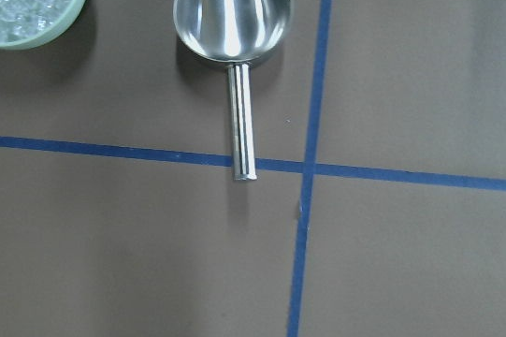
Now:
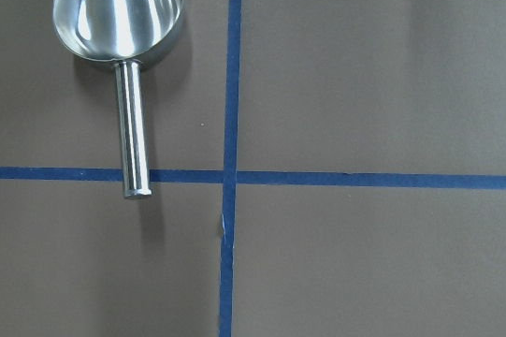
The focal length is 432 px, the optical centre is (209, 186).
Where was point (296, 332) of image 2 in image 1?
[356, 303]
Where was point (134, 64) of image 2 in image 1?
[245, 65]
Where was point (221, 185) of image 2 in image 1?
[300, 175]
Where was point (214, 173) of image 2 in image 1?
[295, 164]
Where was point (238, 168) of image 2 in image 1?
[316, 161]
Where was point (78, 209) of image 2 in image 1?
[173, 187]
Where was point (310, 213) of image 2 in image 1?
[375, 204]
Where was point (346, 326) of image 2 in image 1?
[399, 300]
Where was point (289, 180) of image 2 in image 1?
[360, 174]
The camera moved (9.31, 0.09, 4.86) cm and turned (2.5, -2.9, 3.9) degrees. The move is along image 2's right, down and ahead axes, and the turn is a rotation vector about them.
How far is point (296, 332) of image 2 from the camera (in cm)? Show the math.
In image 1: (356, 303)
Lens distortion: small
With the camera's turn undone = (356, 303) rotated by (-2.5, 2.9, -3.9) degrees = (391, 315)
Disparity in x = 391 - 296 = 95 px
Pixels from centre = 391 - 209 = 182 px
Depth = (focal length * move right - pixels from centre * move ahead) / disparity = (432 * 9.31 - 182 * 4.86) / 95 = (4021.92 - 884.52) / 95 = 3137.4 / 95 = 33.0 cm
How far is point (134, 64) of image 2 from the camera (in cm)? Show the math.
In image 1: (245, 65)
Lens distortion: small
With the camera's turn undone = (245, 65) rotated by (-2.5, 2.9, -3.9) degrees = (259, 82)
Disparity in x = 259 - 134 = 125 px
Pixels from centre = 259 - 209 = 50 px
Depth = (focal length * move right - pixels from centre * move ahead) / disparity = (432 * 9.31 - 50 * 4.86) / 125 = (4021.92 - 243) / 125 = 3778.92 / 125 = 30.2 cm
